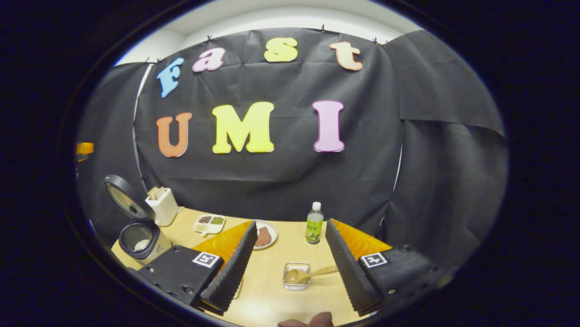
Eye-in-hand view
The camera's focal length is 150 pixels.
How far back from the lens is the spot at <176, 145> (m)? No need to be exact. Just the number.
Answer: 0.71
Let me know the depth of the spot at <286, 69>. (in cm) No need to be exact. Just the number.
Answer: 65
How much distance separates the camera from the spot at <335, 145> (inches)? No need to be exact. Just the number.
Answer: 30
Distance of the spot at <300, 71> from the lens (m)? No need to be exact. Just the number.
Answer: 0.66
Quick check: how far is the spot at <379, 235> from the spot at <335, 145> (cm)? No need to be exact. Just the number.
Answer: 80
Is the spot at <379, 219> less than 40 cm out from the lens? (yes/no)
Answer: No.
